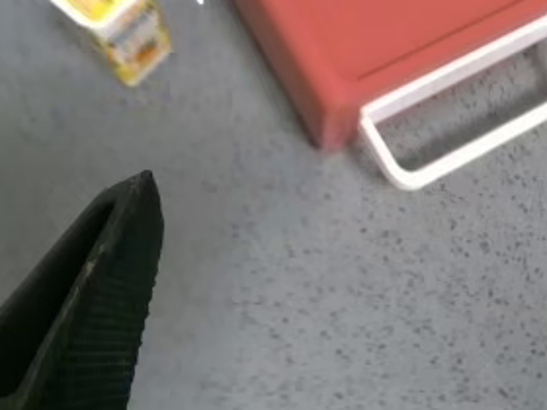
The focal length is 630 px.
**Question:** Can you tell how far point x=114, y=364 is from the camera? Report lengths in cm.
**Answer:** Roughly 9.8 centimetres from the viewpoint.

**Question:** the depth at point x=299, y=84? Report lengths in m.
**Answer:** About 0.362 metres from the camera.

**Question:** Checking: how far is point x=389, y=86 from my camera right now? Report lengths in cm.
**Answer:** 34.2 centimetres from the camera.

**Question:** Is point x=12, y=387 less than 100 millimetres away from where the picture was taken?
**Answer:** yep

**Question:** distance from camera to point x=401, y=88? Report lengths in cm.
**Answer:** Its depth is about 35.6 centimetres.

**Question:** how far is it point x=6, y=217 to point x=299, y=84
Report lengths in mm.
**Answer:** ~198 millimetres

